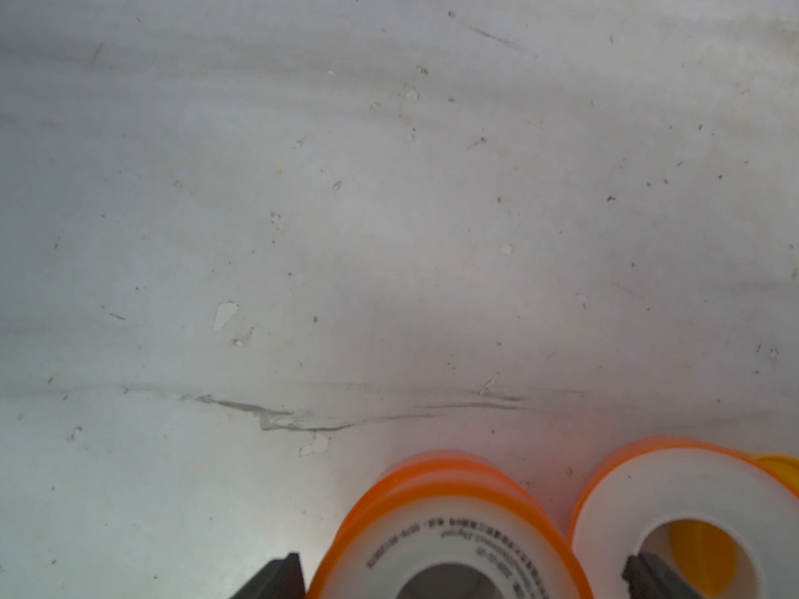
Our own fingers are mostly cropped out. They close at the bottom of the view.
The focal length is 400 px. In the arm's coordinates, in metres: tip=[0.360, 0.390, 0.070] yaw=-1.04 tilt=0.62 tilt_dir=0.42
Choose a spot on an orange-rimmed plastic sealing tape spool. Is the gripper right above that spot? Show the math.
Orange-rimmed plastic sealing tape spool: pixel (453, 532)
Where the gripper would land: (461, 574)
Gap right in the picture ≈ -0.002 m
Gap up in the picture ≈ 0.010 m
Picture right, in the arm's axes = (cos(yaw), sin(yaw)) = (cos(-1.04), sin(-1.04)) = (0.506, -0.862)
Picture up, in the arm's axes = (-sin(yaw), cos(yaw)) = (0.862, 0.506)
Move = gap right × picture right + gap up × picture up = -0.002 × (0.506, -0.862) + 0.010 × (0.862, 0.506) = (0.008, 0.007) m
Goal = tip + move = (0.360, 0.390) + (0.008, 0.007) = (0.368, 0.397) m
Length of the move = √(0.008² + 0.007²) = 0.011 m
Lined up (within 0.02 m)? 0.011 < 0.02, so yes
